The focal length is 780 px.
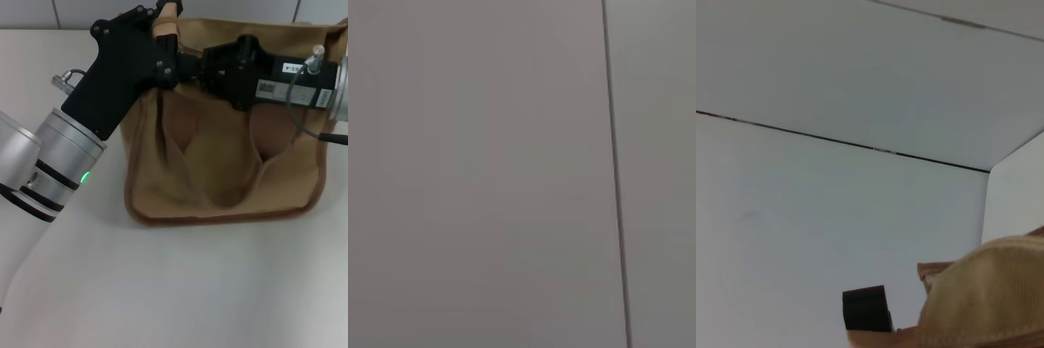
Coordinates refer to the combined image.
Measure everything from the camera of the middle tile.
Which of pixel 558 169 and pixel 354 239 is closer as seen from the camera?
pixel 354 239

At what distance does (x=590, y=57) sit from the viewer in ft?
1.961

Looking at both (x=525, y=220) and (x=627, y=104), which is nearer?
(x=525, y=220)

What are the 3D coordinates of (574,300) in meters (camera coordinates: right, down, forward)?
(0.034, 0.082, 0.512)

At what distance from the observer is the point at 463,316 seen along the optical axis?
45.7cm

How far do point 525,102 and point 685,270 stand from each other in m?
0.182

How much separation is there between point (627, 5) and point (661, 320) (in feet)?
0.869

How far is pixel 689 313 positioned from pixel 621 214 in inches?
3.62

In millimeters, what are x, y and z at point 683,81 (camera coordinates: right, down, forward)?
(141, -81, 670)

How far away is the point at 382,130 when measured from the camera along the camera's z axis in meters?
0.459

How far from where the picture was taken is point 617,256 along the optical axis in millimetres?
550

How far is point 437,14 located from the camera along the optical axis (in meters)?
0.512

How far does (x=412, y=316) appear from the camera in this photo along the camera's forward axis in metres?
0.436

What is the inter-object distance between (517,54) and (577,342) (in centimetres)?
20.1

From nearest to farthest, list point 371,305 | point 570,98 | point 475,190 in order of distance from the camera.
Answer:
point 371,305 → point 475,190 → point 570,98

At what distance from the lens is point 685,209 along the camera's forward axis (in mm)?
615

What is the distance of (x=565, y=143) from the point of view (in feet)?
1.811
